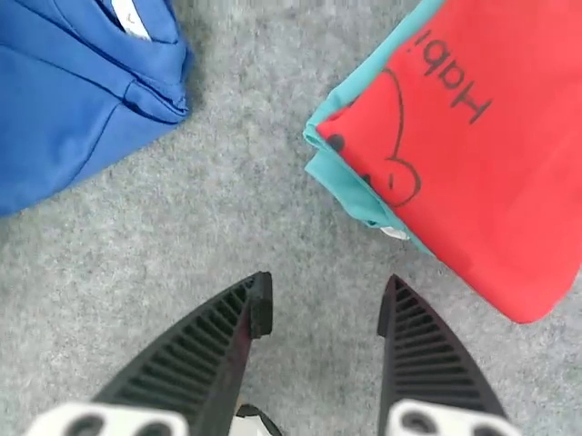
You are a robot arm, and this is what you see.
1. I need to know which is nearer the camera, the surface at [554, 52] or the surface at [19, 287].
surface at [554, 52]
2. Tell me the distance from the viewpoint to the surface at [157, 294]. (Unit: cm) Leave out the unit.
25.6
3. what depth is the surface at [367, 290] at
(Unit: cm) Leave out the unit.
26.7
4. Work out how much farther the surface at [19, 349] lies from the camera than the surface at [569, 269] does. (Unit: cm) Leave out the unit.
4.6
5. Taking depth into account, what's the distance between the surface at [367, 290] and the surface at [554, 52], in cm? Leave out the unit.
16.9
6. What's the distance from my viewpoint to the surface at [235, 225], in cm? Leave out the unit.
25.6
7. Let me check the distance from the surface at [19, 349] to the surface at [235, 225]. (Unit: cm) Leave out the unit.
15.3
